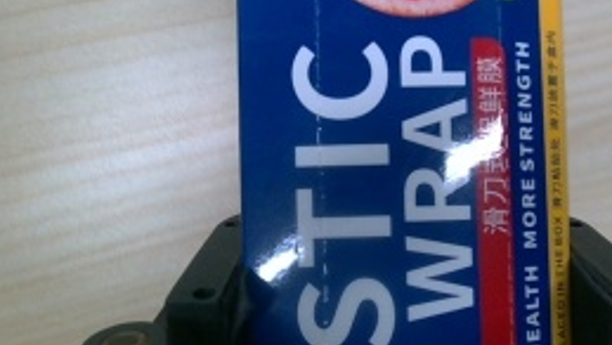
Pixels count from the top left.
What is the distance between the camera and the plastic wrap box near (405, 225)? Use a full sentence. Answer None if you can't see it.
In camera coordinates, the plastic wrap box near (405, 225) has a depth of 7.9 centimeters.

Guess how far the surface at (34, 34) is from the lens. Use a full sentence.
The surface at (34, 34) sits 14.1 centimeters from the camera.

